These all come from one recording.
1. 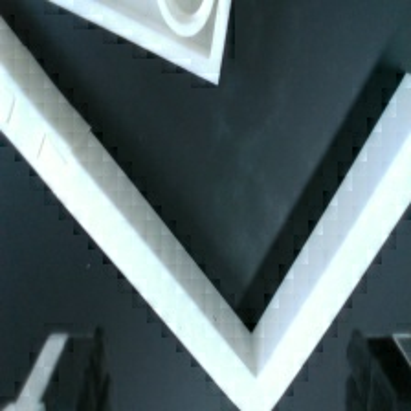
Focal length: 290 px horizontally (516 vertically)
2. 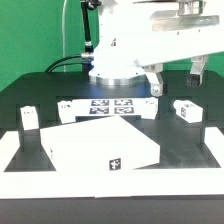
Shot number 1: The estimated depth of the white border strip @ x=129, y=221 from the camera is 18 centimetres.
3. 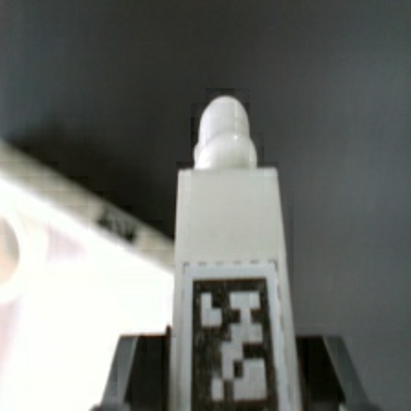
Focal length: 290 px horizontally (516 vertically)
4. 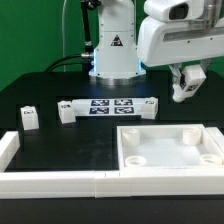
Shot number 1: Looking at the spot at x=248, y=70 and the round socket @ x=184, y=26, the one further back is the spot at x=248, y=70.
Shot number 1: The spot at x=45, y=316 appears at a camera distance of 23 centimetres.
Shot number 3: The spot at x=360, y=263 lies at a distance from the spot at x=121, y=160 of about 16 centimetres.
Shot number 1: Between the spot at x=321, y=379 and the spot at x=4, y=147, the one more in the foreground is the spot at x=4, y=147.
